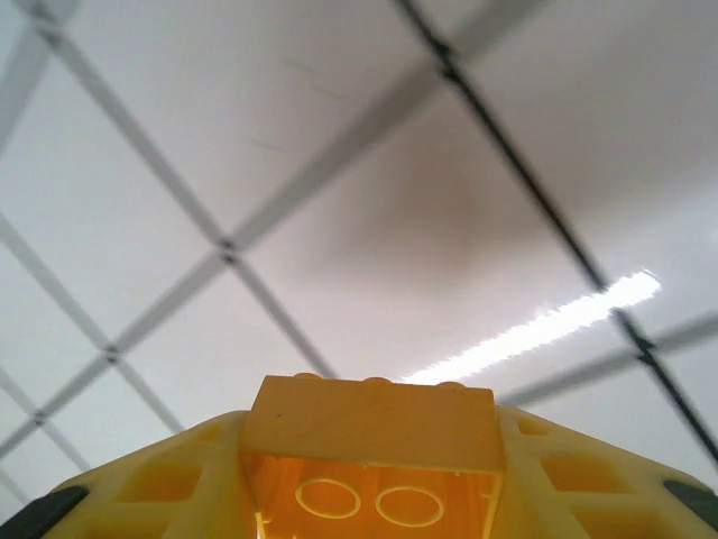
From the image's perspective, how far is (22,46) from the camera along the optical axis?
0.525 feet

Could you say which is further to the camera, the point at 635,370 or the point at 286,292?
the point at 286,292

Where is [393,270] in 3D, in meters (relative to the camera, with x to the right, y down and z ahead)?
(0.011, -0.001, 0.145)

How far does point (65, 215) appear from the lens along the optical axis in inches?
7.39

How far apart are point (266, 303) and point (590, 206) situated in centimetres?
11.4

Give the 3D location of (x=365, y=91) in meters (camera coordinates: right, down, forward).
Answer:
(0.002, -0.052, 0.126)

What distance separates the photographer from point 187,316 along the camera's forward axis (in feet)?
0.613

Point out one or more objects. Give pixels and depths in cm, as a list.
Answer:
- yellow-orange brick (376,440): 6.9 cm

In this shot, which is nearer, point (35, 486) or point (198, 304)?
point (198, 304)

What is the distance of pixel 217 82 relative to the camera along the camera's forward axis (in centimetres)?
14.0

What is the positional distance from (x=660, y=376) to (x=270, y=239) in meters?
0.130

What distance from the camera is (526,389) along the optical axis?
0.146 metres

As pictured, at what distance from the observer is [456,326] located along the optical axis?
146mm

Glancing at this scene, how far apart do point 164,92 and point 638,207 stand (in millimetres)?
149

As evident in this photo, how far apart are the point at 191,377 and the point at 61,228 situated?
0.284 ft

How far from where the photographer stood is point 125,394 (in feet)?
0.739

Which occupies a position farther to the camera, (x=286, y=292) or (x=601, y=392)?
(x=286, y=292)

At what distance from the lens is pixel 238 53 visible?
134 millimetres
